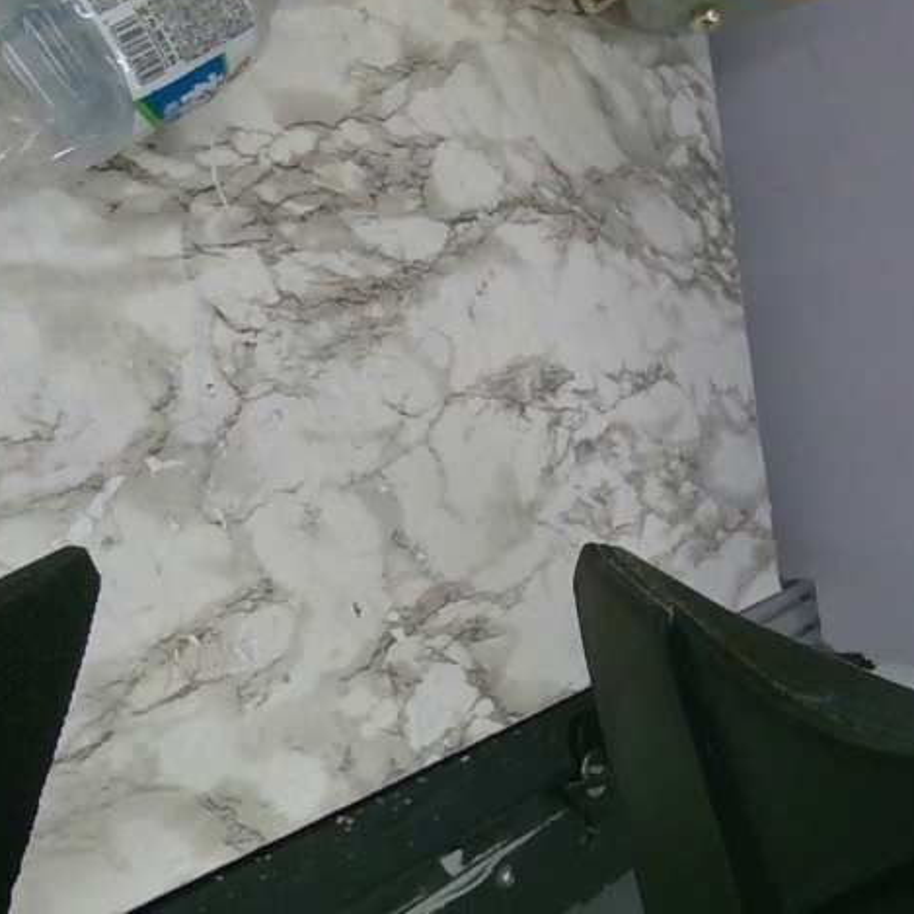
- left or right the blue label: Left.
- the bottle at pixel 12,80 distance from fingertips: 21.2 centimetres.
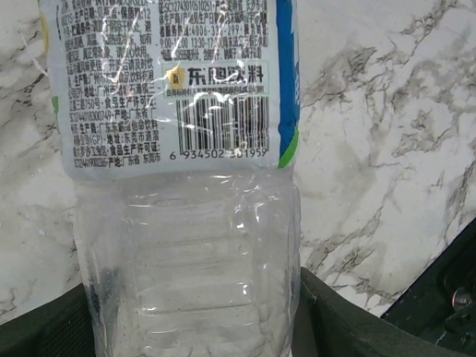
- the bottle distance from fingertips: 7.3 centimetres.
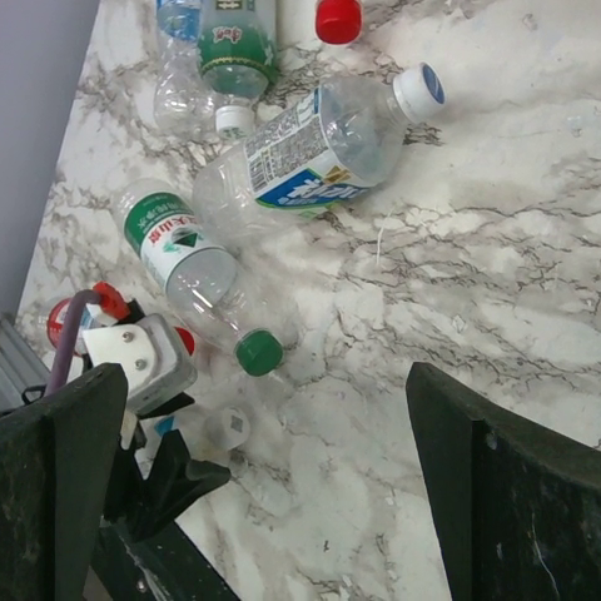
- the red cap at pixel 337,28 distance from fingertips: 30.4 centimetres.
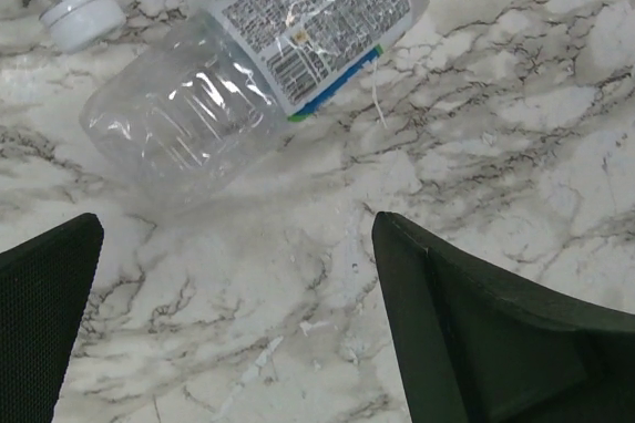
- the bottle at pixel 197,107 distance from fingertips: 5.8 centimetres.
